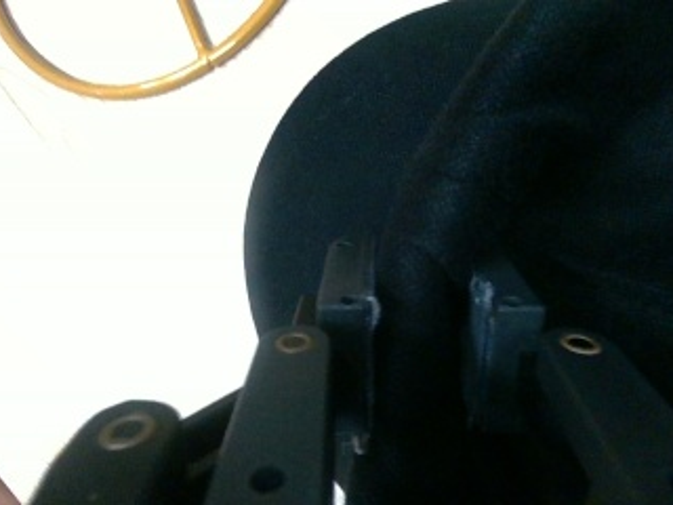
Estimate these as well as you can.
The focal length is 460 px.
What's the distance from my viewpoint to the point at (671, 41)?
~106 millimeters.
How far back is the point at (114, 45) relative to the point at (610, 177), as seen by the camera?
~67 millimeters.
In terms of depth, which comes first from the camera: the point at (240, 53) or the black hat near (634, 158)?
The black hat near (634, 158).
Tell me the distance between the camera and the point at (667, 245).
~116 millimeters.
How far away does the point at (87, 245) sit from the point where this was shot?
~188 millimeters.
